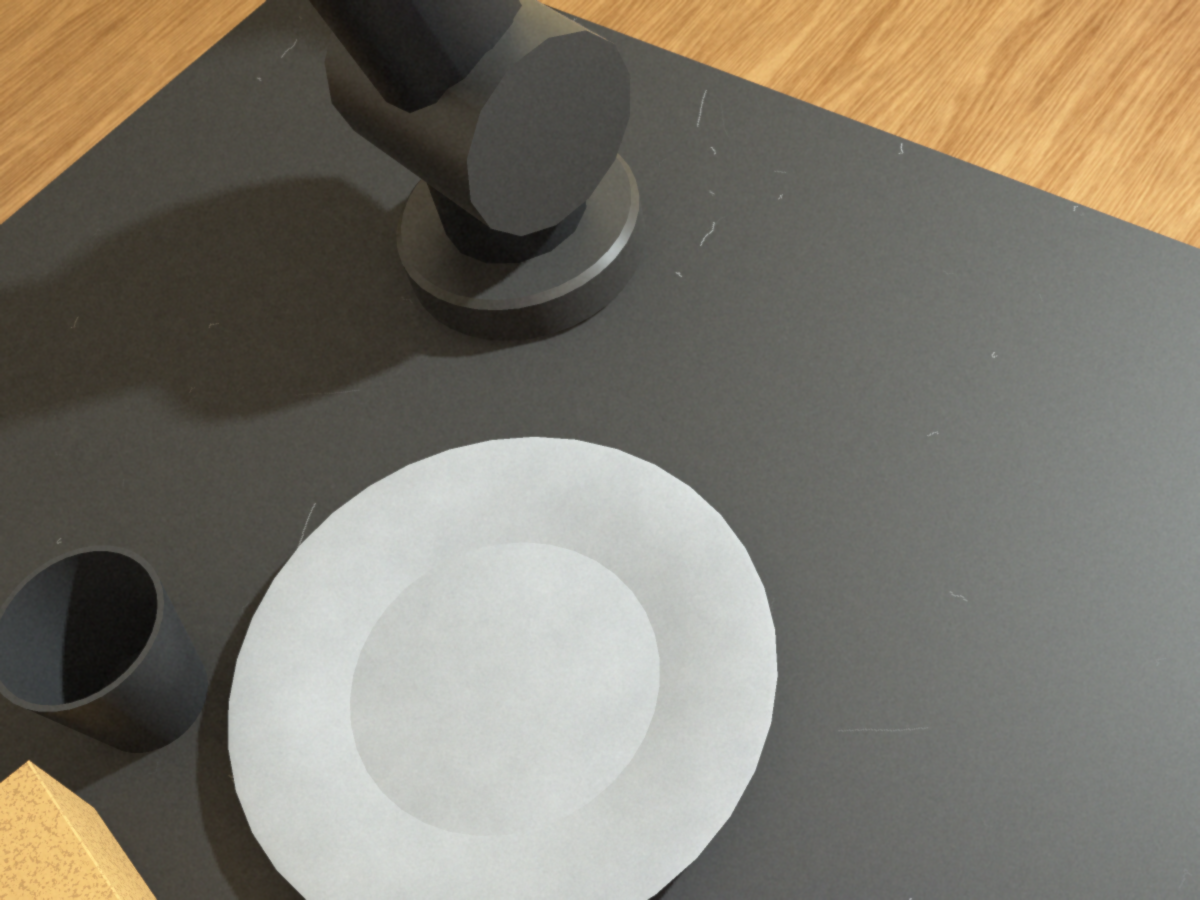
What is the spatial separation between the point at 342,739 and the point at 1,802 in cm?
14.9

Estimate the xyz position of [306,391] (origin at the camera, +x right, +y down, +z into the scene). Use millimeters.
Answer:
(-169, -34, 779)

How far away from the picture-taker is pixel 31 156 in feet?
7.20

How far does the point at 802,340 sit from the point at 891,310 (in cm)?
5.2

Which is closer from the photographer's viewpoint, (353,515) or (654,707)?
(654,707)

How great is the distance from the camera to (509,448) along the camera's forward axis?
710mm

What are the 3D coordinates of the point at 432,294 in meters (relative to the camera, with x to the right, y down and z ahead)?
(-0.094, -0.087, 0.762)

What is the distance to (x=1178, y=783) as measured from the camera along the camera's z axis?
57.4cm

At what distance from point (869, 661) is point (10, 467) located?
0.50m

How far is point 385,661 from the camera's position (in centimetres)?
66.6

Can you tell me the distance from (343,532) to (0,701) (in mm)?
195

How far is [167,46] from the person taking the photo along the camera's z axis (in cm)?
230.1

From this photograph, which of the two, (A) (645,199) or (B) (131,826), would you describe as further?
(A) (645,199)

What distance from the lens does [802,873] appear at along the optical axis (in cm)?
57.9

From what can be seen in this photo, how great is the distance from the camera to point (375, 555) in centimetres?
69.4

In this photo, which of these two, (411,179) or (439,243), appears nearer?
(439,243)

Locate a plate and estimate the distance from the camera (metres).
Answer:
(504, 682), 0.649 metres

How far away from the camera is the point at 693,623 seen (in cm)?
64.3
